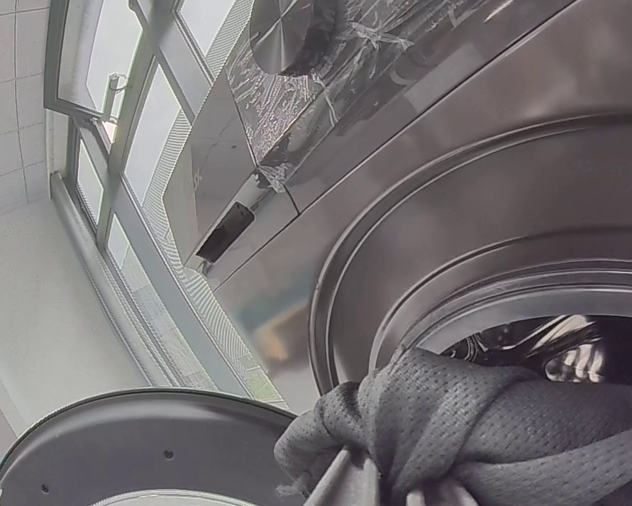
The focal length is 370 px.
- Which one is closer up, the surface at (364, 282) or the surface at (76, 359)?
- the surface at (364, 282)
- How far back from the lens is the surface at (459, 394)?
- 73 mm
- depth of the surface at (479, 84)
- 129 mm
